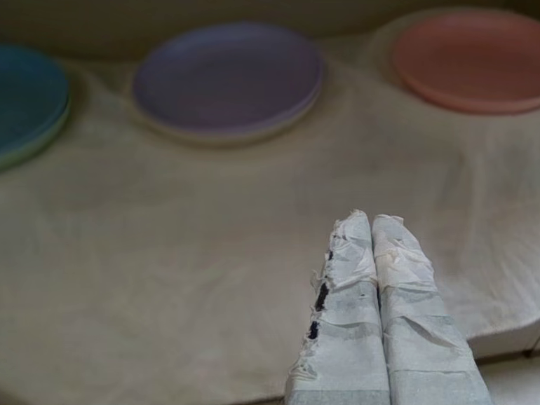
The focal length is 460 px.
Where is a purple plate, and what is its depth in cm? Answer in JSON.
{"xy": [227, 81], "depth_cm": 50.6}
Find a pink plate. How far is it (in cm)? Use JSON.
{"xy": [486, 62], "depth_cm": 53.3}
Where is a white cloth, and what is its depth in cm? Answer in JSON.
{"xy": [93, 272], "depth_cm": 41.3}
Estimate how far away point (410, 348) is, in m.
0.087
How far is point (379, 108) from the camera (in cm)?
49.1
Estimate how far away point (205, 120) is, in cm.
46.0
